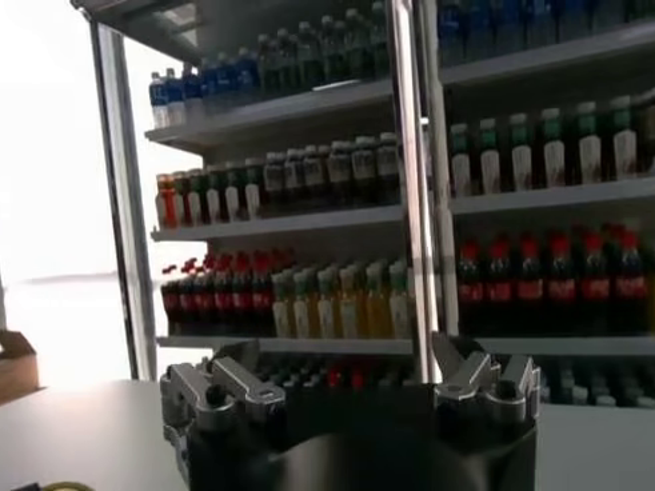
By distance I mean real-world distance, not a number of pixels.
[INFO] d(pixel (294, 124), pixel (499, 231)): 0.73 meters
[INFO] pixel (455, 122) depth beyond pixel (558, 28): 0.26 meters
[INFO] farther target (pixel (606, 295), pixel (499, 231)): Pixel (499, 231)
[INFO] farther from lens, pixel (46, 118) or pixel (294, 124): Pixel (46, 118)
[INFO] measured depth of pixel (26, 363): 2.52 meters
